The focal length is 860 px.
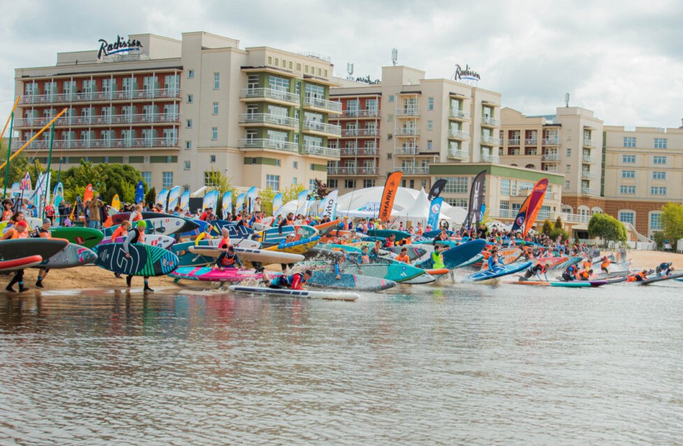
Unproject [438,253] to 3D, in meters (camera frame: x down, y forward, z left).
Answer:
(1.47, 41.15, -4.66)

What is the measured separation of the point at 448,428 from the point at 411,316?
12.8 meters

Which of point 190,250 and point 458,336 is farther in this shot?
point 190,250

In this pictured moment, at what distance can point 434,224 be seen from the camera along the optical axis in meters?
52.6

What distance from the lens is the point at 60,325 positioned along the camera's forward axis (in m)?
19.1

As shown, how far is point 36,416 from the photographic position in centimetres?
1161

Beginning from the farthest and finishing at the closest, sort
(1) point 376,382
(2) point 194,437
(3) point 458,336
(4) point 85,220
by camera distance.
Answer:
(4) point 85,220 > (3) point 458,336 > (1) point 376,382 > (2) point 194,437

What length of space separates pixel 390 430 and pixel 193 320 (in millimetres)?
10712

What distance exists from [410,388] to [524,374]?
2.81 m

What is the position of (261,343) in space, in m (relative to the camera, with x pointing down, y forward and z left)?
(2.56, 18.17, 1.70)

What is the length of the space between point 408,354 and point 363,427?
604 cm

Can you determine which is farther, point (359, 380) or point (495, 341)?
point (495, 341)

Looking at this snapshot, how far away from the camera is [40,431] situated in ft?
35.9

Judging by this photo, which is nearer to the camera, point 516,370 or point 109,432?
point 109,432

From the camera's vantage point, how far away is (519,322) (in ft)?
80.7

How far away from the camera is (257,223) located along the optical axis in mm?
40974

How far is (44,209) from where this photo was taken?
37135mm

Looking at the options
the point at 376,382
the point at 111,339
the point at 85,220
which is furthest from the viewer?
the point at 85,220

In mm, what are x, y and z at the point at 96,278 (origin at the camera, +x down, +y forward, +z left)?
(1908, 29537, 8478)

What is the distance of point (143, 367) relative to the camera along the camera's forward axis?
49.6 ft

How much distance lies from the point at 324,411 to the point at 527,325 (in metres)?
12.7

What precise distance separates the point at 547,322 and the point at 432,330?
4.90 meters

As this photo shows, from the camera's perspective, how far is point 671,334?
77.6ft
